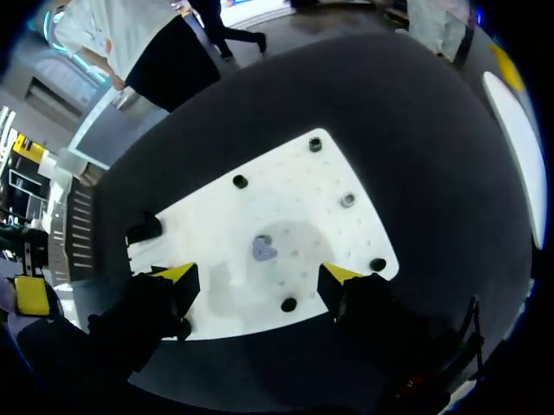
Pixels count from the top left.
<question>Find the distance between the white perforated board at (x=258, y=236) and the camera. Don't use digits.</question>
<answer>Six inches.</answer>
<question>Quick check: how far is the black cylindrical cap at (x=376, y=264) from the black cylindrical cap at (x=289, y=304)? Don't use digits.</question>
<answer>Three inches.</answer>
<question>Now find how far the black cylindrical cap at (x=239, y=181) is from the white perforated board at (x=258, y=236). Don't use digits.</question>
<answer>Two inches.</answer>
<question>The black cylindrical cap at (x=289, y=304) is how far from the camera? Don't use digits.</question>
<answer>Five inches.</answer>
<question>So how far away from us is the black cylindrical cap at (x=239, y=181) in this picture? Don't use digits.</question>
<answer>Seven inches.</answer>
